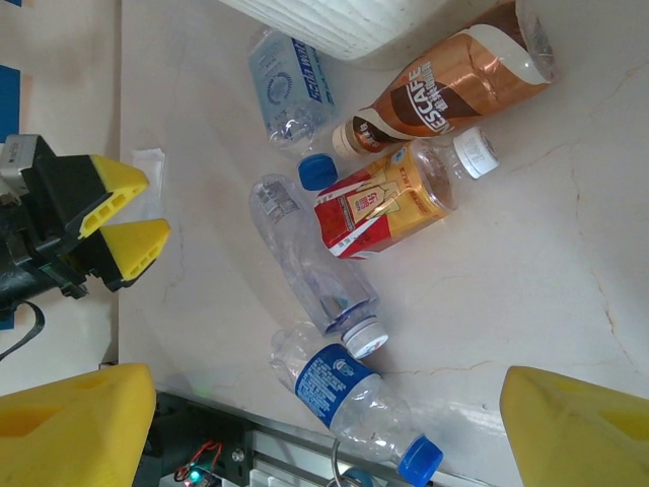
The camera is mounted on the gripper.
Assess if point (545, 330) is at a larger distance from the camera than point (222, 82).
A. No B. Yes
A
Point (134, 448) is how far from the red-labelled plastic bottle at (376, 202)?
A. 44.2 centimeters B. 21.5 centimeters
B
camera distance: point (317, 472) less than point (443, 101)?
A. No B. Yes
A
